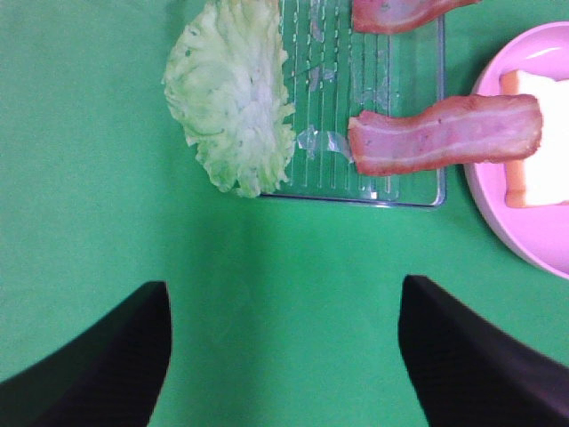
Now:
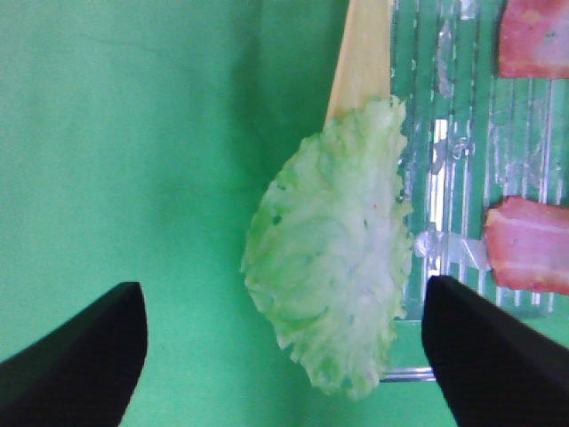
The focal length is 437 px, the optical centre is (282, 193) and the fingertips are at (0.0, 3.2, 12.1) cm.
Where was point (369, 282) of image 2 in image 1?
[254, 122]
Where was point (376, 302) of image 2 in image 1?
[259, 139]
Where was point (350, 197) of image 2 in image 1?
[239, 55]
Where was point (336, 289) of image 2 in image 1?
[229, 118]
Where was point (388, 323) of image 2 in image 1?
[269, 163]
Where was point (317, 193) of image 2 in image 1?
[216, 43]
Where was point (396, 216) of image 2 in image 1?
[278, 97]
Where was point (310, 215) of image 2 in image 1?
[211, 58]
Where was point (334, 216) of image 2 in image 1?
[228, 65]
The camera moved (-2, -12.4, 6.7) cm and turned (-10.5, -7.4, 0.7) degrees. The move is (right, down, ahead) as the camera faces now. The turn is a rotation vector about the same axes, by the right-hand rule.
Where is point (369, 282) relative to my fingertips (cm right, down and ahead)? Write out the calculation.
Match in image 1: (254, 122)
Lens distortion: small
Without the rotation = (254, 122) rotated by (10.5, 7.4, -0.7) degrees = (309, 36)
Disparity in y = 36 - 282 = -246 px
Pixels from centre = 36 - 193 = -157 px
Depth = (focal length * move down - pixels from centre * move ahead) / disparity = (437 * (-12.4) - (-157) * 6.7) / (-246) = (-5418.8 - (-1051.9)) / (-246) = -4366.9 / (-246) = 17.8 cm
Right of the camera = (x - centre x) * depth / focal length = (369 - 282) * 17.8 / 437 = 3.5 cm
Down from the camera = (y - centre y) * depth / focal length = (282 - 193) * 17.8 / 437 = 3.6 cm
From the fingertips = (right, down, depth) - fingertips = (3.5, 3.6, 17.8) - (0.0, 3.2, 12.1) = (3.5, 0.4, 5.7) cm
Between the fingers? no
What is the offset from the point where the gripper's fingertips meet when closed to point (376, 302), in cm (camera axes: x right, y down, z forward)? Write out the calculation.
Match in image 1: (259, 139)
Lens distortion: small
Without the rotation = (259, 139) rotated by (10.5, 7.4, -0.7) degrees = (315, 55)
Disparity in y = 55 - 302 = -247 px
Pixels from centre = 55 - 193 = -138 px
Depth = (focal length * move down - pixels from centre * move ahead) / disparity = (437 * (-12.4) - (-138) * 6.7) / (-247) = (-5418.8 - (-924.6)) / (-247) = -4494.2 / (-247) = 18.2 cm
Right of the camera = (x - centre x) * depth / focal length = (376 - 282) * 18.2 / 437 = 3.9 cm
Down from the camera = (y - centre y) * depth / focal length = (302 - 193) * 18.2 / 437 = 4.5 cm
From the fingertips = (right, down, depth) - fingertips = (3.9, 4.5, 18.2) - (0.0, 3.2, 12.1) = (3.9, 1.3, 6.1) cm
Between the fingers? no
